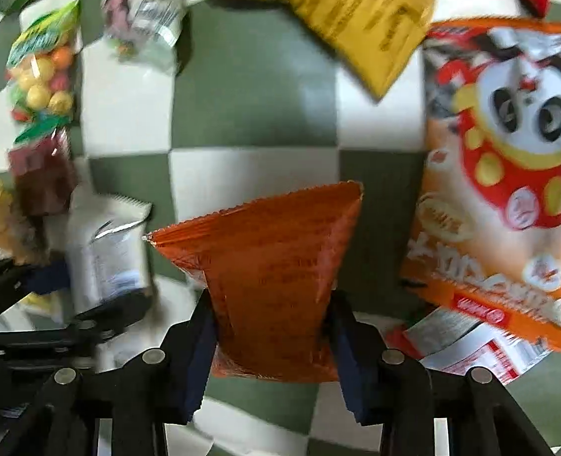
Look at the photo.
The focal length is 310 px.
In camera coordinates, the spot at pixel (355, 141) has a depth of 122 mm.
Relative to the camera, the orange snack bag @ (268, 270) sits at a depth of 92 mm.
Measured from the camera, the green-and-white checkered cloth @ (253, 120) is 134 mm away.
